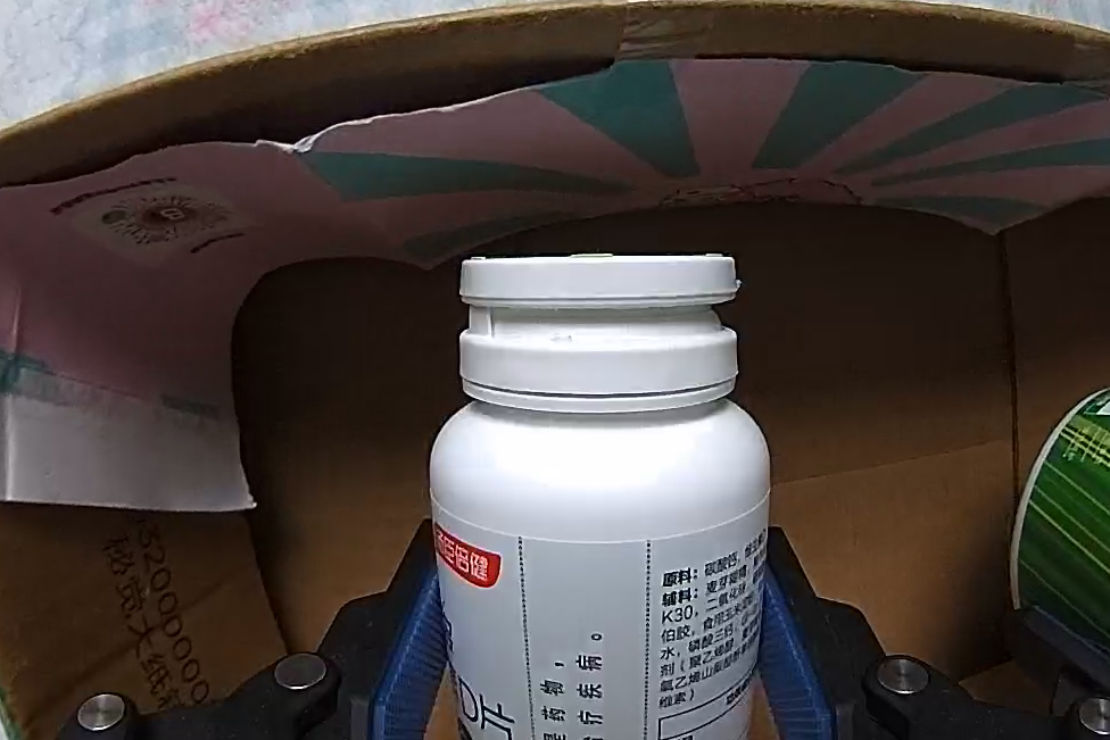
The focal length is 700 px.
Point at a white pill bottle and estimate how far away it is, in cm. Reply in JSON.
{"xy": [601, 472], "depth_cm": 8.1}
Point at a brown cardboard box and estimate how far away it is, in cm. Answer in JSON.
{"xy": [917, 354], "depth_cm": 17.4}
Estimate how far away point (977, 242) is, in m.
0.172
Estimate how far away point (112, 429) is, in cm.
10.4
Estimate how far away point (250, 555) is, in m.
0.150
